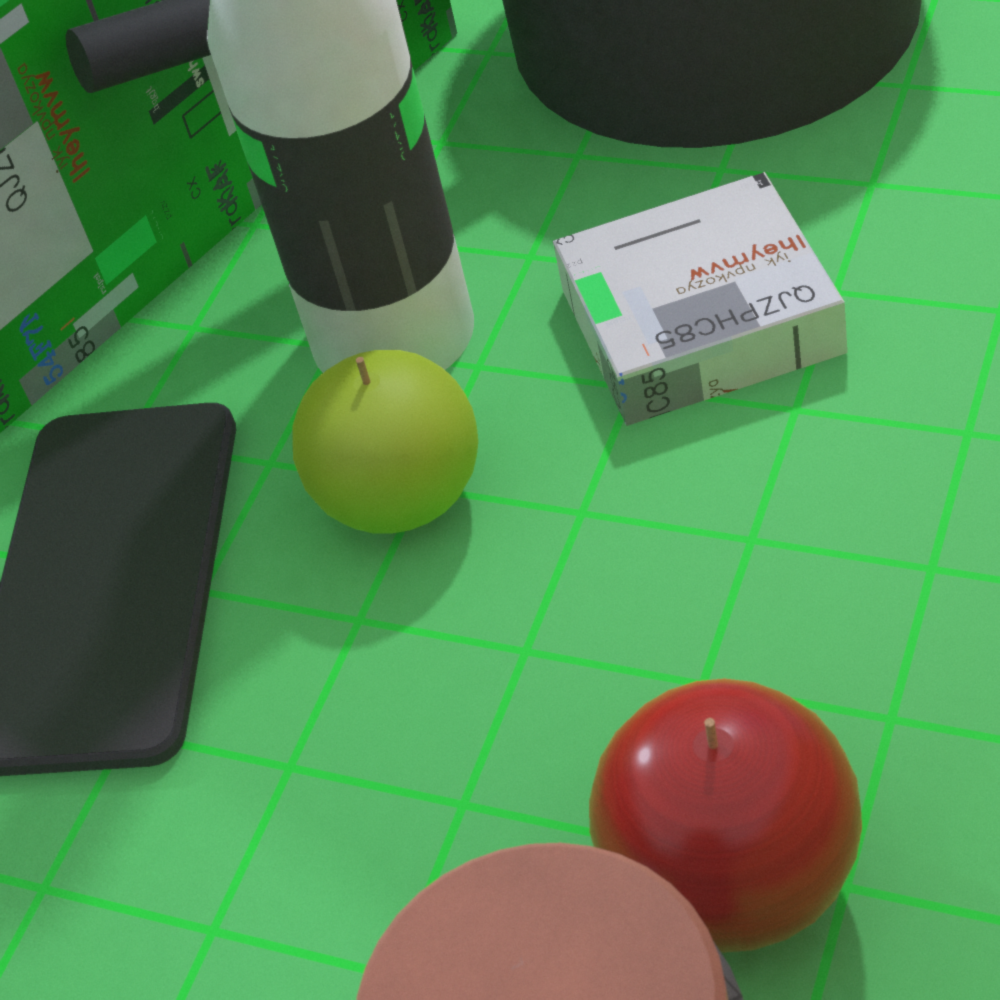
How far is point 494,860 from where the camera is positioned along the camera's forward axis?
41.4cm

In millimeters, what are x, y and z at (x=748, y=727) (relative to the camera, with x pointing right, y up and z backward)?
(64, -58, -521)

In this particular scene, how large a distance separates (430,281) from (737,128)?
151 millimetres

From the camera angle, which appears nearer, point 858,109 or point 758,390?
point 758,390

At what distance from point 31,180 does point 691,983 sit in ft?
1.374

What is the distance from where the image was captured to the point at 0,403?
0.729m

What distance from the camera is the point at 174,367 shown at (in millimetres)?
743

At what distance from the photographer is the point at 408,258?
0.677 meters

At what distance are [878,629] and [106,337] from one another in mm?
313

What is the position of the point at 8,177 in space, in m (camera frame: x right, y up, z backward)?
(-0.167, 0.109, -0.690)

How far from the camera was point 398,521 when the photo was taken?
0.648m

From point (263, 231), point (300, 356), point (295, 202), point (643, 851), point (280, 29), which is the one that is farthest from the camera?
point (263, 231)

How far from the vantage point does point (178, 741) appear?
62.6 centimetres

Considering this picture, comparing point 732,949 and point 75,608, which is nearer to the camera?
point 732,949

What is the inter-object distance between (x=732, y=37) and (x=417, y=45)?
0.153 m

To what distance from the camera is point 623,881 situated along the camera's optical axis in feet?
1.331

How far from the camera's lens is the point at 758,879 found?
1.672 ft

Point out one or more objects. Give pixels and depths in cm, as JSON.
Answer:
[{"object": "phone", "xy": [110, 587], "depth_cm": 66.7}]
